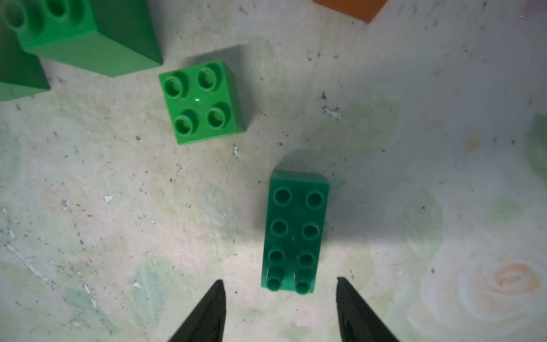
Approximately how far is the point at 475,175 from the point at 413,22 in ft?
0.284

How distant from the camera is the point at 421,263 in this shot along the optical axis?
4.93 inches

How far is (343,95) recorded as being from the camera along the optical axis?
0.106 metres

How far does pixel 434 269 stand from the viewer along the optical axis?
12.6 cm

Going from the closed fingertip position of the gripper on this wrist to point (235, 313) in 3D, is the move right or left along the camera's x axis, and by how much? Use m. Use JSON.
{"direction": "left", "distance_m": 0.031}

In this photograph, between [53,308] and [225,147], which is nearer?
[225,147]

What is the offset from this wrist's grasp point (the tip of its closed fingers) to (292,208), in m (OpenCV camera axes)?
(0.008, -0.035, 0.006)

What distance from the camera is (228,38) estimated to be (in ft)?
0.338

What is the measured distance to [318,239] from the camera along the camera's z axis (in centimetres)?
10.3

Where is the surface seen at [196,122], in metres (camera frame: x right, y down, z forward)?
(-0.039, -0.025, 0.094)

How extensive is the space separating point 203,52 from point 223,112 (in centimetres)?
4.1

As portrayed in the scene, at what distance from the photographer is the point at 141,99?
0.113 metres

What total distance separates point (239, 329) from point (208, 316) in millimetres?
92

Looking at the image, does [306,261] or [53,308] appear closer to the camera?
[306,261]

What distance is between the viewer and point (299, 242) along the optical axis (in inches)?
4.12

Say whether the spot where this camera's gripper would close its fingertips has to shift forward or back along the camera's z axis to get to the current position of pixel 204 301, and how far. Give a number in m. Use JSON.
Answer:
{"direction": "back", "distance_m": 0.017}

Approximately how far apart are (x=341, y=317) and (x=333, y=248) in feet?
0.142

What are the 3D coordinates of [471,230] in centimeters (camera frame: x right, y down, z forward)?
(12.1, 3.2, 11.9)

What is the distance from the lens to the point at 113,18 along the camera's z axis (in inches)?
3.31

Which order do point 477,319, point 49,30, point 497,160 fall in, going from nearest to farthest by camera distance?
point 49,30 → point 497,160 → point 477,319

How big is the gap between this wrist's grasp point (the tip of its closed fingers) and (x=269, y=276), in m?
0.013

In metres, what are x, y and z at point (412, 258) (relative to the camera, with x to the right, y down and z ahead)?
(0.089, 0.050, 0.125)

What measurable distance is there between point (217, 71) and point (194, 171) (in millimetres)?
58

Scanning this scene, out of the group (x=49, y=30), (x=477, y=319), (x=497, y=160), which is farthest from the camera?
(x=477, y=319)

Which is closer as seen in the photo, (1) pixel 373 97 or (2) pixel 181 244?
(1) pixel 373 97

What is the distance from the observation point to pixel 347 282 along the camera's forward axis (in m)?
0.087

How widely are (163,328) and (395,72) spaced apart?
22.5 centimetres
